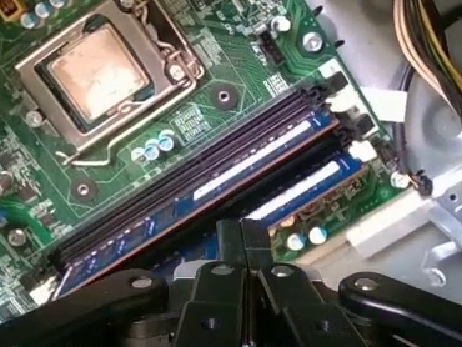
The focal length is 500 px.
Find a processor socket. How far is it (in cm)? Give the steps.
Pixel: (114, 70)
Edge pixels: (48, 124), (175, 26)
Size in pixels = √((175 − 48)² + (124 − 26)²) = 160 px
Actual size ≈ 6.9 cm
Distance = focal length × actual size ÷ size in pixels = 500 × 6.9 ÷ 160 = 21.6 cm
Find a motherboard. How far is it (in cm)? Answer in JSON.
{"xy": [66, 51], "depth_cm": 20.4}
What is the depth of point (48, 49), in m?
0.20
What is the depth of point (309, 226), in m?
0.22
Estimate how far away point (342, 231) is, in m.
0.23
